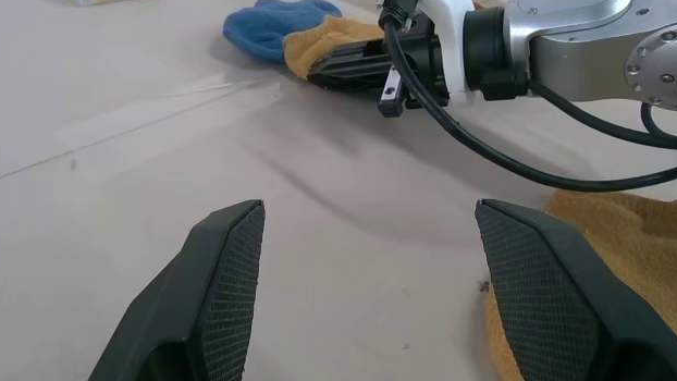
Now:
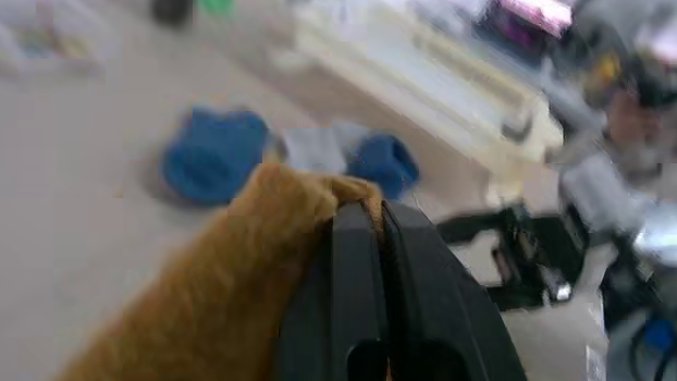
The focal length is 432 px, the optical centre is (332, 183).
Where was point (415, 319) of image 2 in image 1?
on the gripper
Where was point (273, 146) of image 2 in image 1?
hidden
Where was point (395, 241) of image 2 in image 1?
on the gripper
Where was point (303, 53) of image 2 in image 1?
out of view
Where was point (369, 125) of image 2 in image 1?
hidden
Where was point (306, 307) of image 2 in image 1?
on the gripper
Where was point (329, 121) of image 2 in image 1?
hidden
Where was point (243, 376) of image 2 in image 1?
moved
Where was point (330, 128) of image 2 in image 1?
hidden
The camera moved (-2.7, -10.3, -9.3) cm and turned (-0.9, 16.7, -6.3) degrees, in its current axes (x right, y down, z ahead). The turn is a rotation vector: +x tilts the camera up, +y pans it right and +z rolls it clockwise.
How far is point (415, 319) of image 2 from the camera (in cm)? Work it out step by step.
Match in image 1: it moves with the camera, so can't triangulate
Depth ≈ 6.2 cm
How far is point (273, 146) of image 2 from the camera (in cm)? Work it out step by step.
Match in image 1: hidden, so can't triangulate
Depth ≈ 48.2 cm
